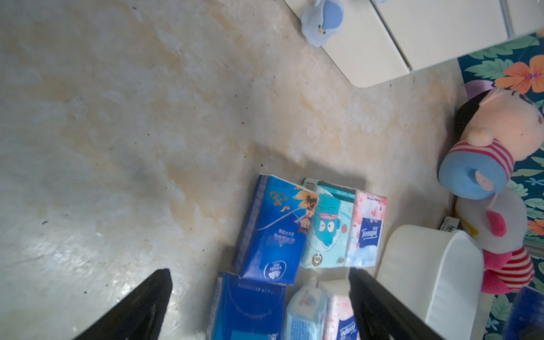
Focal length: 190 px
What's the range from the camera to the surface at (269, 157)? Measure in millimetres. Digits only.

172

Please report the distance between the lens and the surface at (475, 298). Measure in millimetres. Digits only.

272

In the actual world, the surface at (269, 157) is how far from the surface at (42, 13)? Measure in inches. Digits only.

6.2

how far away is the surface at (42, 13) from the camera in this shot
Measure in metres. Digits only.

0.102

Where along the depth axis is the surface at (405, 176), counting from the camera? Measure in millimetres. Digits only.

283

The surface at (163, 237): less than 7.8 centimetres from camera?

no

